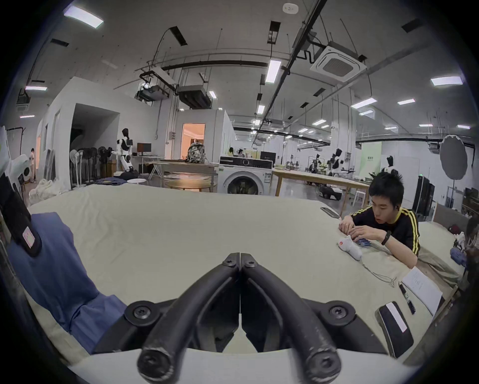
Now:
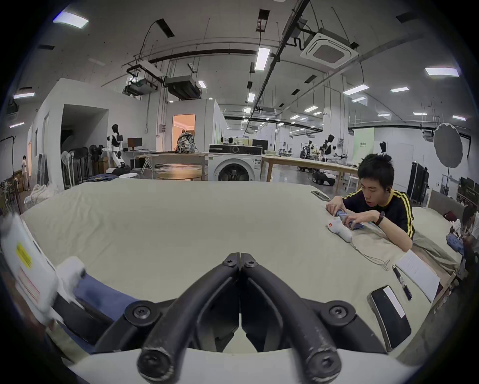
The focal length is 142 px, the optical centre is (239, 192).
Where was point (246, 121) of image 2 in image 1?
[255, 132]
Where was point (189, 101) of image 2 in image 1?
[199, 110]
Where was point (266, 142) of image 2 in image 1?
[274, 154]
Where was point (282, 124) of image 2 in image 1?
[290, 137]
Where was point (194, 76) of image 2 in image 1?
[205, 86]
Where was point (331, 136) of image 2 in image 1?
[338, 150]
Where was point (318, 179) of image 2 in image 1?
[324, 193]
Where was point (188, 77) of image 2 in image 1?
[199, 86]
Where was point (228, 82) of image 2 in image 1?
[238, 93]
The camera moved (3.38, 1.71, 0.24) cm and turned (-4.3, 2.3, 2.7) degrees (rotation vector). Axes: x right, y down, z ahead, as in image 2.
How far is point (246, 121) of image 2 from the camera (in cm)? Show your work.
Match in image 1: (255, 132)
Lens distortion: too large to triangulate
Depth ≈ 757.4 cm
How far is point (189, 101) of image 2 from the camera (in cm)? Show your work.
Match in image 1: (199, 110)
Lens distortion: too large to triangulate
Depth ≈ 548.0 cm
